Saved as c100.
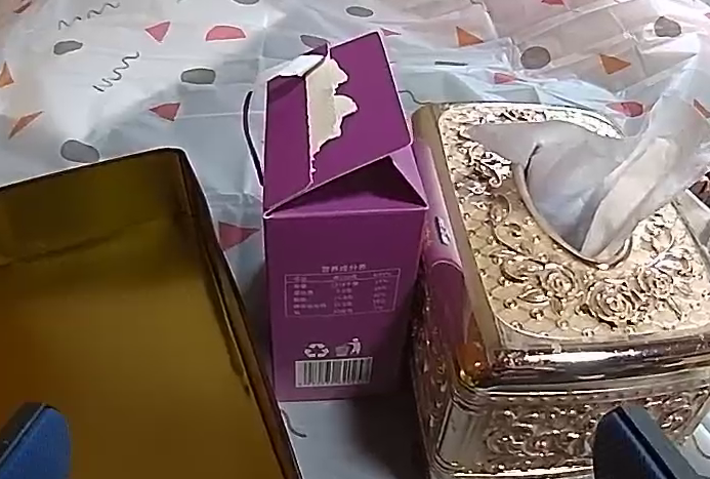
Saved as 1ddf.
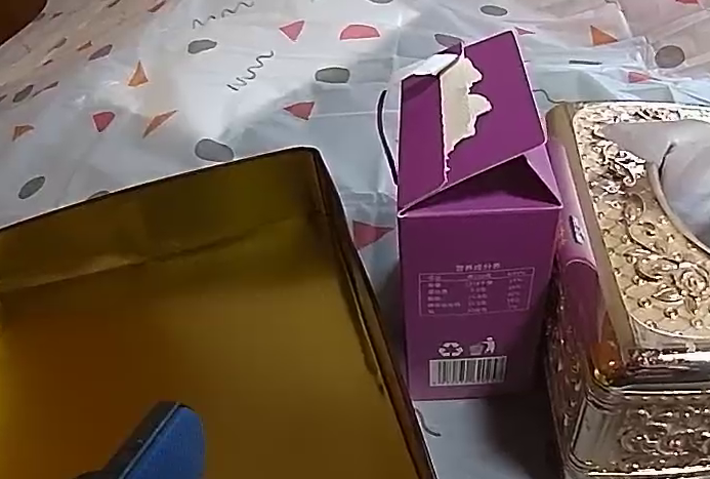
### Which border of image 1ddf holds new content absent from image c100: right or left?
left

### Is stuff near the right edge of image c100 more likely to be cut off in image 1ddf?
yes

